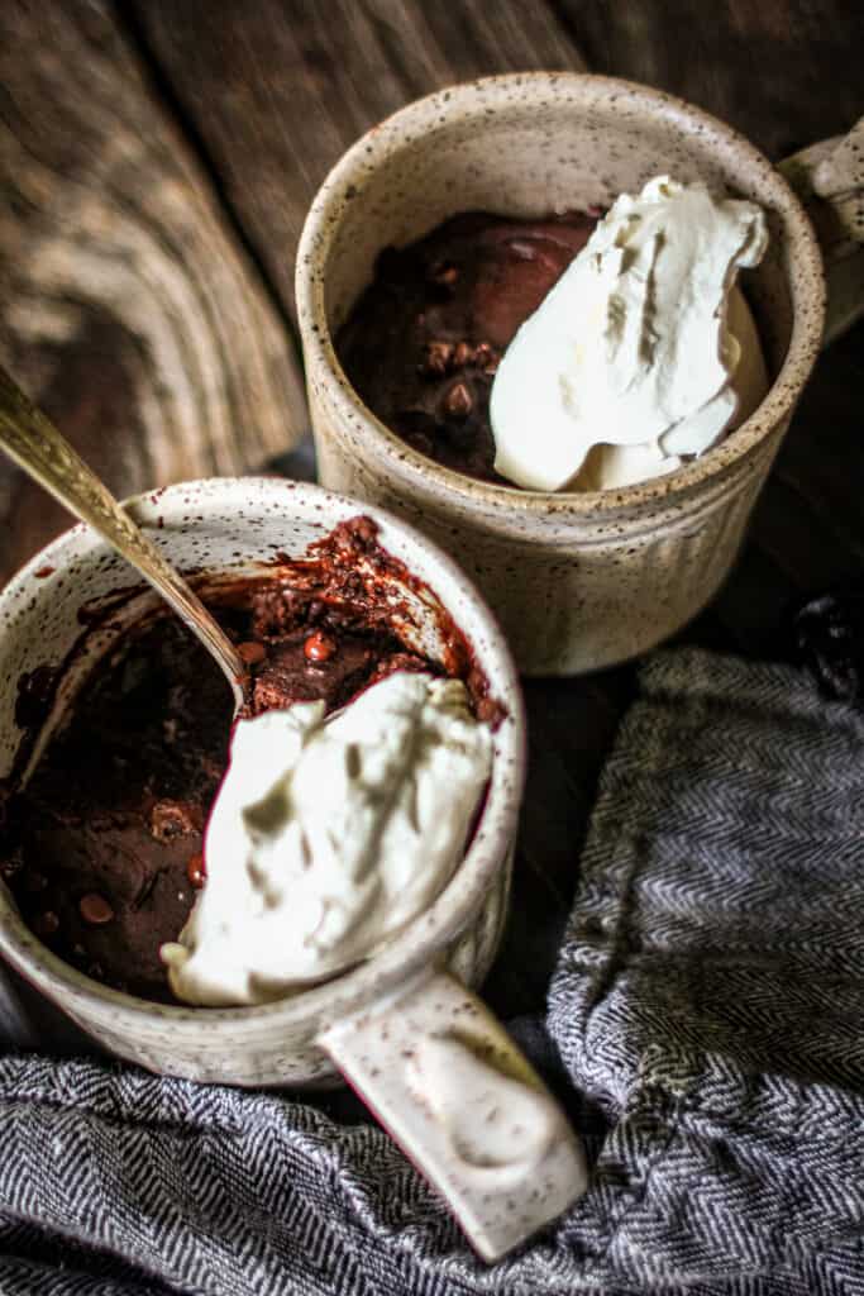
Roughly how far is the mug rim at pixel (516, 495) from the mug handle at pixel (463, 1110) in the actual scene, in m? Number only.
0.106
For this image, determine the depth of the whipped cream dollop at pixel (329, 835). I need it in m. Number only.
0.362
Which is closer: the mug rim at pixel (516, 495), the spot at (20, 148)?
mug rim at pixel (516, 495)
